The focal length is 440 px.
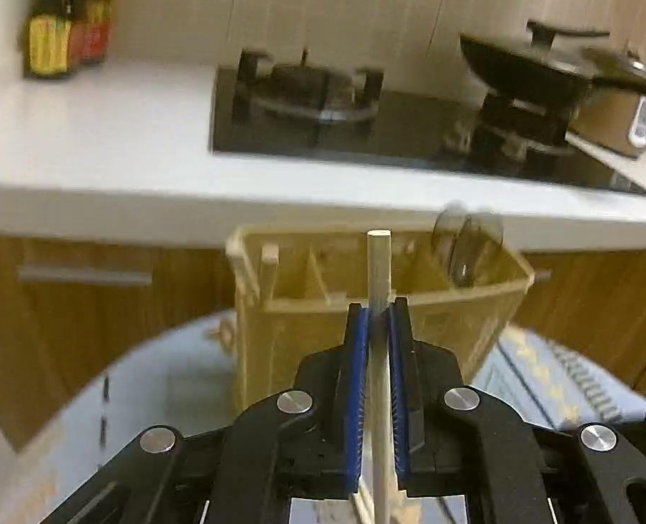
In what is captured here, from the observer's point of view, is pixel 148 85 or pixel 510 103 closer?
pixel 148 85

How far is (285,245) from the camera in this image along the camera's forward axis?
28.1 centimetres

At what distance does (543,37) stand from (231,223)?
0.685 meters

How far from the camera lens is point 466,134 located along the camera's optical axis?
1.748 ft

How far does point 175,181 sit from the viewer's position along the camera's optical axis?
0.361m

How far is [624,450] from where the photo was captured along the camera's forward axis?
0.059m

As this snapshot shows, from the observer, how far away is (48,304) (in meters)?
0.395

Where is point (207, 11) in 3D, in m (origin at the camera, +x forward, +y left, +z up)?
(0.756, 0.248, 0.491)

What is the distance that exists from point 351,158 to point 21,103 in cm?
45.5

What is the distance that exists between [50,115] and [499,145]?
0.652 meters

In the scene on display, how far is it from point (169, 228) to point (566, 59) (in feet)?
2.227

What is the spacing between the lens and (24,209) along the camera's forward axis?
319mm

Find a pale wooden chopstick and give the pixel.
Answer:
[379,420]

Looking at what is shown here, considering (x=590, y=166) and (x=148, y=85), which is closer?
(x=148, y=85)

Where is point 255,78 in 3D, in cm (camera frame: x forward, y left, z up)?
(61.5, 10.8, 27.2)

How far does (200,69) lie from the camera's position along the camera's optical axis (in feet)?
2.428

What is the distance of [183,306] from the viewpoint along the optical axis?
431mm

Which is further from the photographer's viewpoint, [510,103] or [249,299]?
[510,103]
